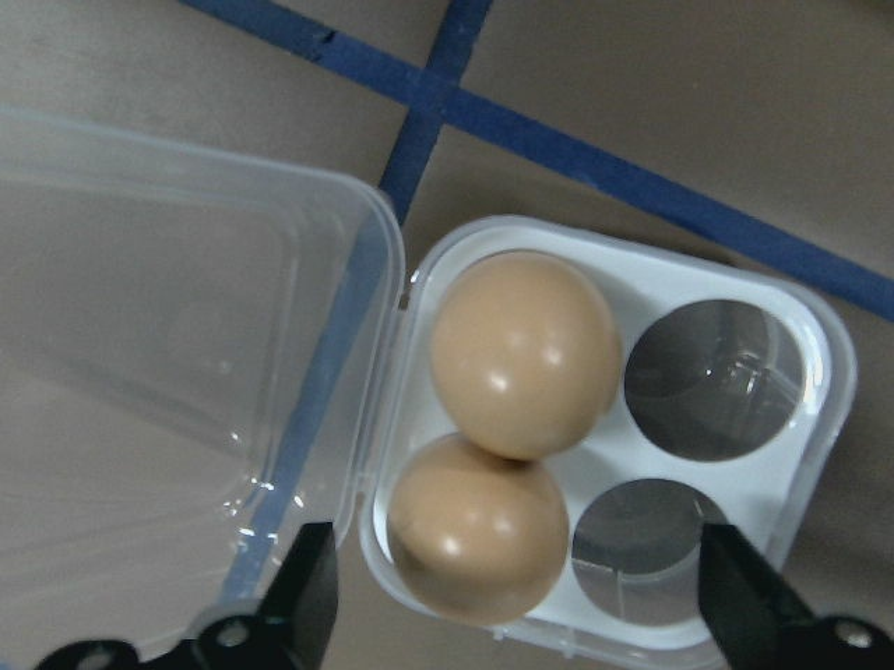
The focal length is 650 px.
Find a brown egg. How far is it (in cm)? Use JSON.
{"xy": [477, 517], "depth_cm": 13.4}
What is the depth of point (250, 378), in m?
0.190
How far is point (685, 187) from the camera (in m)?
0.171
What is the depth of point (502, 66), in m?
0.168
